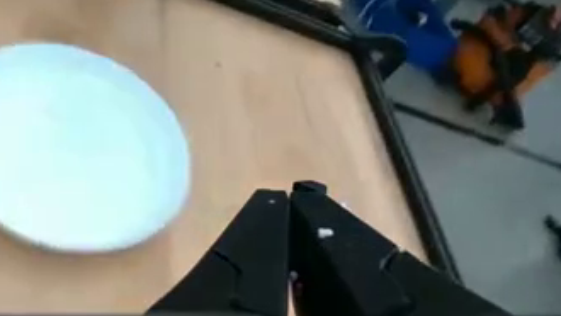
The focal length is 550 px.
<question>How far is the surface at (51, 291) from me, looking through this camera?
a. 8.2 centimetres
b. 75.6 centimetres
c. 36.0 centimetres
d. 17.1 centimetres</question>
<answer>c</answer>
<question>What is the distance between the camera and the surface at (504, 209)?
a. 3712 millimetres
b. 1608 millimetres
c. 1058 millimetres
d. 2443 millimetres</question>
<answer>d</answer>
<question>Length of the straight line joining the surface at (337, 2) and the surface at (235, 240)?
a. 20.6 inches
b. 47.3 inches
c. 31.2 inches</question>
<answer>c</answer>
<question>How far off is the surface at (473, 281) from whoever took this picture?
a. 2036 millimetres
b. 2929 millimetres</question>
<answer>a</answer>
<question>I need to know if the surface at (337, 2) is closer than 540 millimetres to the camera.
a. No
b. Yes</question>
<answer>a</answer>
